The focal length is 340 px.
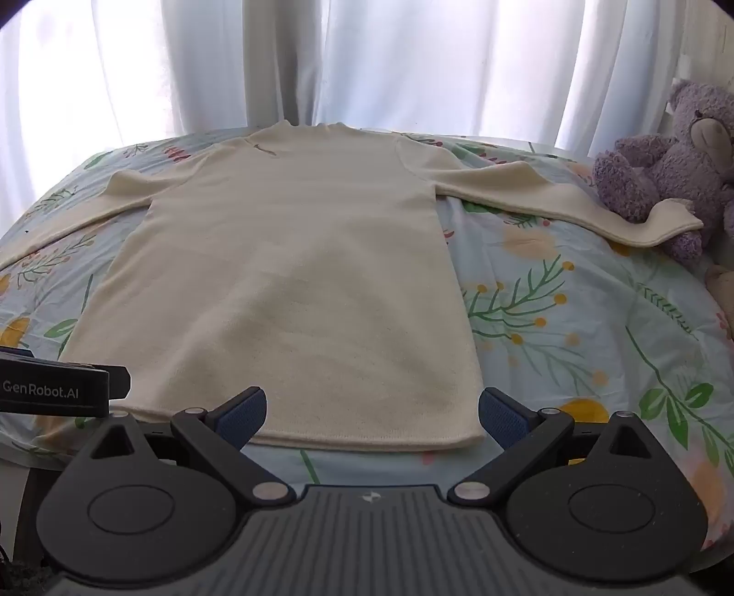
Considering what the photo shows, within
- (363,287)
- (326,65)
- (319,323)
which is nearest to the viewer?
(319,323)

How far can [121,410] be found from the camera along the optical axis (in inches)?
7.10

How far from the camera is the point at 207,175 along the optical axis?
0.433 m

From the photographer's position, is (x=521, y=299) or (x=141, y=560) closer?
(x=141, y=560)

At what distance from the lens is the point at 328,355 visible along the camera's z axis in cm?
23.6

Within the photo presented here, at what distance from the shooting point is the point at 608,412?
218mm

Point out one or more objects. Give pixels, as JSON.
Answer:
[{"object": "purple plush bear", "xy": [678, 160]}]

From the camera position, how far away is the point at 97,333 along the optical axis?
9.05 inches

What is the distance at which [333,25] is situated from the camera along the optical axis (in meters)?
0.465

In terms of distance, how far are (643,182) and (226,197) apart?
63.7cm

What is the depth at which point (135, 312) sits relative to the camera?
249 mm

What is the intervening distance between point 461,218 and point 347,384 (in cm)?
26.4

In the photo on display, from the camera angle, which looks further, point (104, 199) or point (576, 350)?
point (104, 199)

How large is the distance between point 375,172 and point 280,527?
0.446 metres

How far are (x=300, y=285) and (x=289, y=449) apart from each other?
138 millimetres

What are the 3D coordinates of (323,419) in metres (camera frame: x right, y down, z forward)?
(-0.029, 0.068, 0.205)

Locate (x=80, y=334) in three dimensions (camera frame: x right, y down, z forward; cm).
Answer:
(-26.0, 2.1, 22.6)

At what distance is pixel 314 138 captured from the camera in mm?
535
